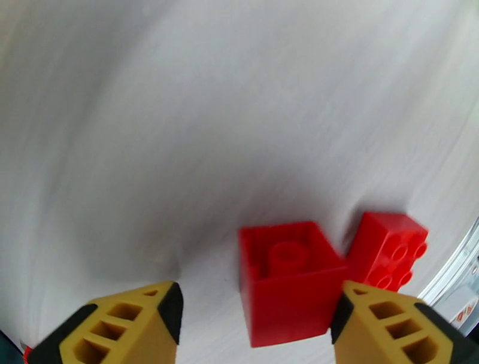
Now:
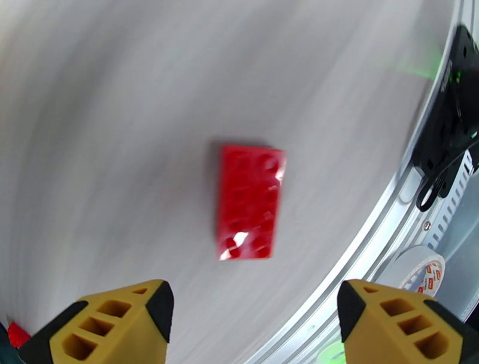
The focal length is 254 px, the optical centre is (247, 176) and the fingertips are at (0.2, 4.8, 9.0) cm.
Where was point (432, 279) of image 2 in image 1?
[462, 313]
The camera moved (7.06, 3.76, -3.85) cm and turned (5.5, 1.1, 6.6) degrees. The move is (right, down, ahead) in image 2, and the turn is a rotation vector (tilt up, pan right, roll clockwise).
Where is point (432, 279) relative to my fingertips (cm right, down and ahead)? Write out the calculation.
In image 1: (462, 313)
Lens distortion: too large to triangulate
Estimated depth ≈ 18.9 cm
Right of the camera ≈ 19.4 cm
Down from the camera ≈ 10.8 cm
From the fingertips = (right, down, depth) − fingertips = (19.4, 10.8, 18.9) − (0.2, 4.8, 9.0) = (19.2, 6.0, 9.9) cm
Is that point where the fingertips would close? no
